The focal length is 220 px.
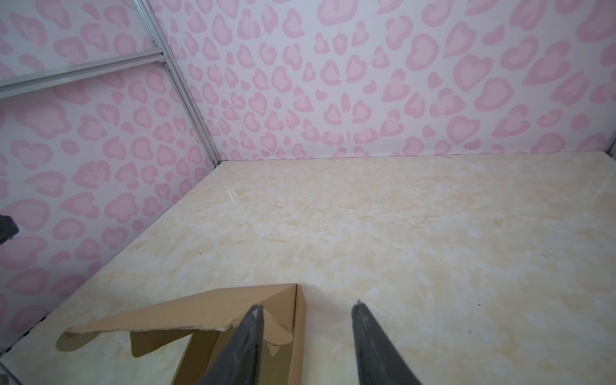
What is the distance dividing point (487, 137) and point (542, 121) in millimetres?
102

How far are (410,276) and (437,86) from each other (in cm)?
45.4

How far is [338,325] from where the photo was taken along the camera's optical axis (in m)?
0.327

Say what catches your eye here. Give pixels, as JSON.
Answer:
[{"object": "box", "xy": [233, 306]}]

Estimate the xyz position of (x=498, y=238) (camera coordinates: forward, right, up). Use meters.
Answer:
(0.378, 0.339, -0.074)

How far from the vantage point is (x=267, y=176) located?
730mm

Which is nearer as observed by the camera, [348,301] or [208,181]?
[348,301]

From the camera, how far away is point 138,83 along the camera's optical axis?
27.31 inches

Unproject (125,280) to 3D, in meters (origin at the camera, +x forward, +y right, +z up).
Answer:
(0.499, -0.417, -0.189)

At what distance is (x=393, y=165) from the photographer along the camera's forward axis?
618 millimetres

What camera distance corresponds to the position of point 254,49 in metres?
0.655

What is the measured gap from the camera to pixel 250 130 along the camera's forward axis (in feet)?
2.710

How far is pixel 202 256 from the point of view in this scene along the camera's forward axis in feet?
1.658

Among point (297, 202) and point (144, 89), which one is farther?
point (144, 89)

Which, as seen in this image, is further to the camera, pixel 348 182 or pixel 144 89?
pixel 144 89

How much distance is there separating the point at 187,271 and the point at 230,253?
99 mm

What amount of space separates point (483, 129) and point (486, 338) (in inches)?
19.47

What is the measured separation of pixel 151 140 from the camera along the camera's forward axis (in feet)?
2.418
